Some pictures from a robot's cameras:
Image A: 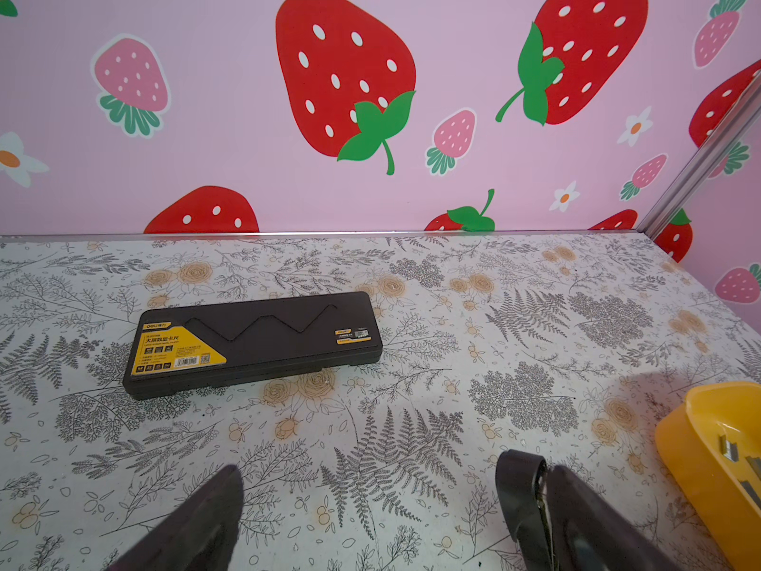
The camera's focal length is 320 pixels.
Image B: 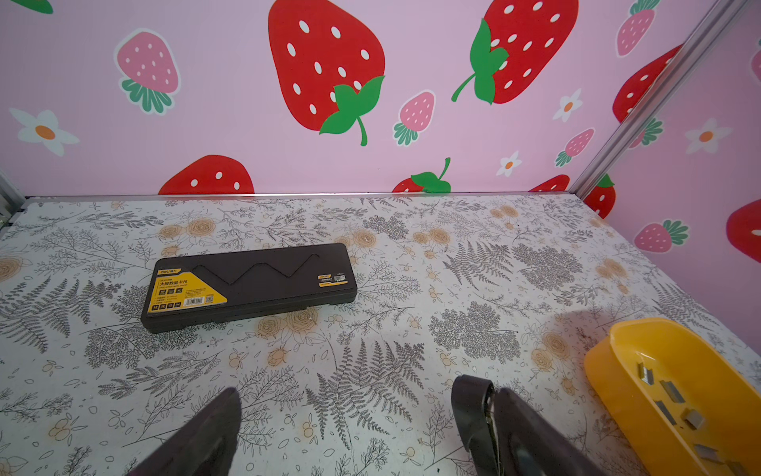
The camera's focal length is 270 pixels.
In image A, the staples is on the right.
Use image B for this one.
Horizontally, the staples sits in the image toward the right.
